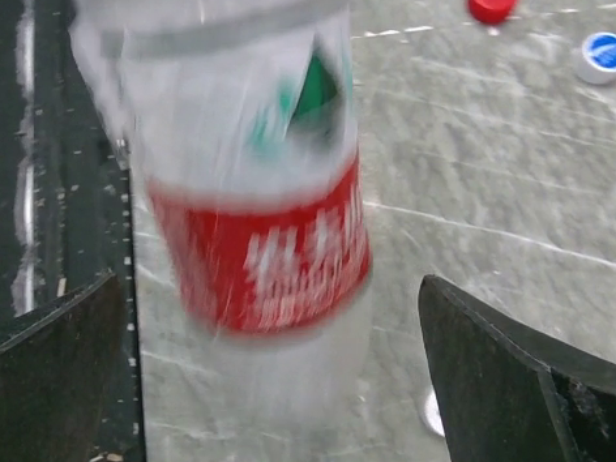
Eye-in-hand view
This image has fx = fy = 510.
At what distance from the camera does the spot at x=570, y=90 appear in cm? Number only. 34.3
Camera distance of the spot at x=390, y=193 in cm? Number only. 32.8
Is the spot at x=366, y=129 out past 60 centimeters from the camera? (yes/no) no
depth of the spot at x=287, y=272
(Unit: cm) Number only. 13.6
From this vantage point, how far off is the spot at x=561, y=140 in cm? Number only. 33.6
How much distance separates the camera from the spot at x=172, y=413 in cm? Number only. 29.9
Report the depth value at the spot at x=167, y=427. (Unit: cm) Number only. 29.7
